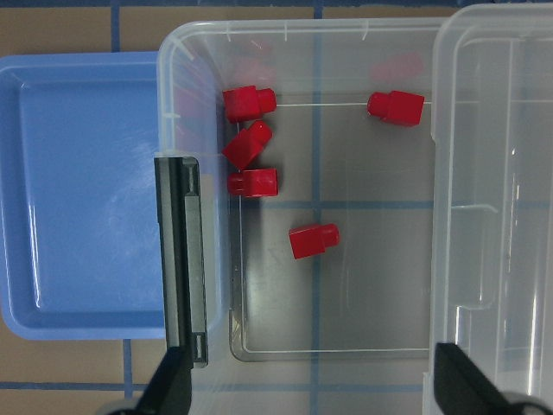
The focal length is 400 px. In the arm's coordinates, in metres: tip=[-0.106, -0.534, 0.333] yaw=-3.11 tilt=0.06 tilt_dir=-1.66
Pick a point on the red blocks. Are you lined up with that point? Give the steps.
Red blocks: pixel (313, 239)
Going straight down, the gripper lands at: (290, 244)
Error right in the image ~ 0.025 m
Error up in the image ~ 0.005 m
Image right, in the arm's axes = (cos(yaw), sin(yaw)) = (cos(-3.11), sin(-3.11)) = (-1.000, -0.032)
Image up, in the arm's axes = (-sin(yaw), cos(yaw)) = (0.032, -1.000)
Move = error right * image right + error up * image up = 0.025 * (-1.000, -0.032) + 0.005 * (0.032, -1.000) = (-0.025, -0.006) m
Goal = tip + move = (-0.106, -0.534) + (-0.025, -0.006) = (-0.131, -0.540) m
Distance to move = sqrt((-0.025)**2 + (-0.006)**2) = 0.026 m
Lined up (within 0.02 m)? 0.026 >= 0.02, so no
